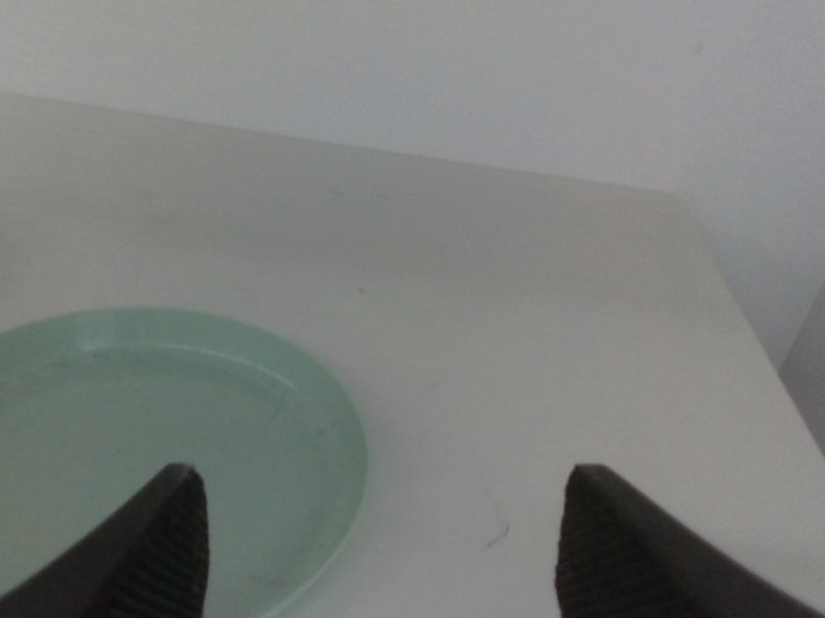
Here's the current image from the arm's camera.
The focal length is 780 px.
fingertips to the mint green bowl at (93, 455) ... 9.0 inches
